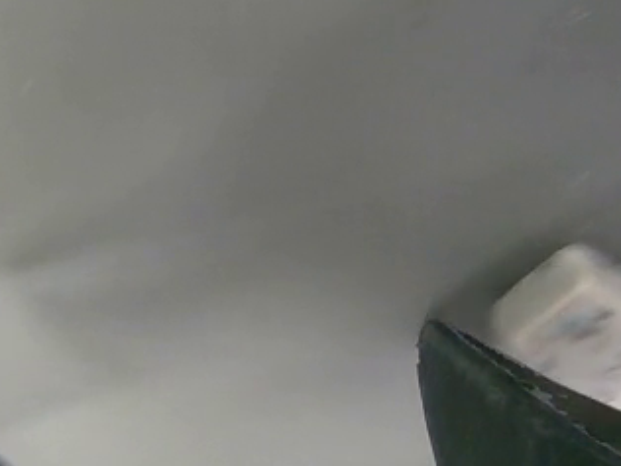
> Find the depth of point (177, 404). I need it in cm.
The camera is 17.7 centimeters from point (177, 404).
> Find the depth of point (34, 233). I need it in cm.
The camera is 14.9 centimeters from point (34, 233).
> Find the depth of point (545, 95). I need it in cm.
The camera is 12.2 centimeters from point (545, 95).
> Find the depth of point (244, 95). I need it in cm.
The camera is 12.7 centimeters from point (244, 95).
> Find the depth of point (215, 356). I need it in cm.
The camera is 16.6 centimeters from point (215, 356).
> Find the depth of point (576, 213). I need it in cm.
The camera is 13.5 centimeters from point (576, 213).
